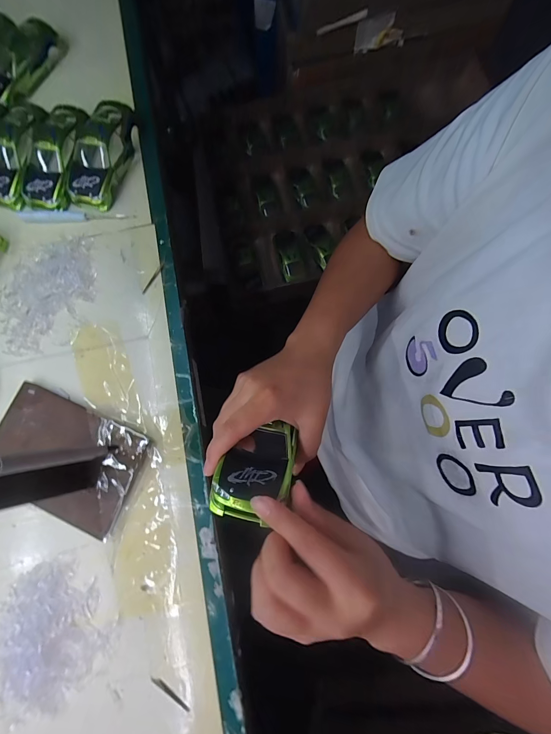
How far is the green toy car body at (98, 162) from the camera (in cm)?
36.3
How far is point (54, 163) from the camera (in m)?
0.35
